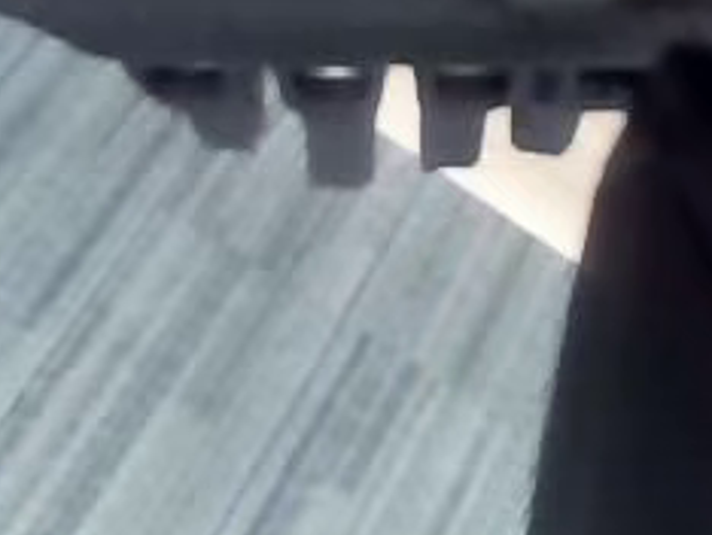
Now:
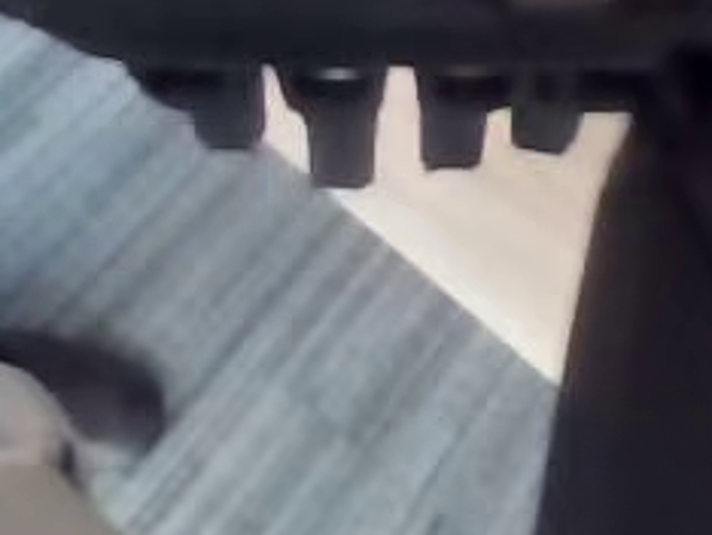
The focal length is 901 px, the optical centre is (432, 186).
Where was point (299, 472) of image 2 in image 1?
[212, 305]
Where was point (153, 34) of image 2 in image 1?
on the gripper
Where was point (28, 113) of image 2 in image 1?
out of view
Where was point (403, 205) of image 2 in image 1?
hidden
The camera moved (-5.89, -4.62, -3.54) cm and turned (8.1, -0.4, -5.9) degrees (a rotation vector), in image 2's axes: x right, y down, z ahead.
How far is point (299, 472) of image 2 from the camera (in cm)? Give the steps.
Match in image 1: (212, 305)
Lens distortion: small
With the camera's turn undone = (212, 305) rotated by (-8.1, 0.4, 5.9) degrees = (195, 414)
Disparity in x = 195 - 299 = -104 px
Pixels from centre = 195 - 432 = -237 px
Depth = (focal length × move right - pixels from centre × move ahead) / disparity = (901 × (-5.89) - (-237) × (-3.54)) / (-104) = (-5306.89 - 838.98) / (-104) = -6145.87 / (-104) = 59.1 cm
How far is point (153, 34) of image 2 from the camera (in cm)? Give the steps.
Match in image 1: it moves with the camera, so can't triangulate
Depth ≈ 6.1 cm
